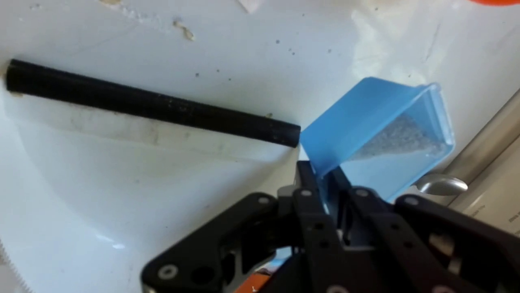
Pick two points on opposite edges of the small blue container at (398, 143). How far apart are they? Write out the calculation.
Real size ≈ 6.6 cm
Edges: (346, 93), (418, 178)
Size in the image = √((418 − 346)² + (178 − 93)²) = 111 px
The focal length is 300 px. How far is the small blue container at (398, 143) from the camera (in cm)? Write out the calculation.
Depth = focal length × real size / size in the image = 300 × 6.6 / 111 = 17.8 cm
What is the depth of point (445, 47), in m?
0.21
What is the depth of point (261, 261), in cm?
11.9
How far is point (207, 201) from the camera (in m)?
0.28
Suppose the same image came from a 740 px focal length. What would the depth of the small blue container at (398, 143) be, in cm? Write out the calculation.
Depth = focal length × real size / size in the image = 740 × 6.6 / 111 = 44.0 cm
